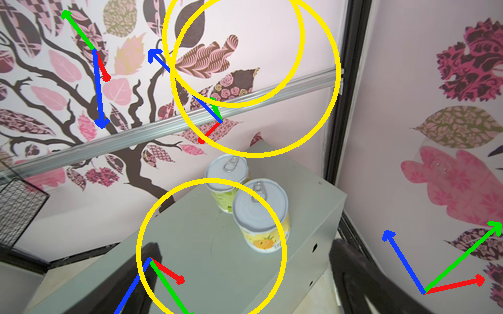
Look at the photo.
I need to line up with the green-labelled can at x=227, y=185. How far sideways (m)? left: 0.023 m
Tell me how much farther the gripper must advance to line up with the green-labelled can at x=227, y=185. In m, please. about 0.155 m
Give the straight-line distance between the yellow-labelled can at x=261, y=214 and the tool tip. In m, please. about 0.134 m
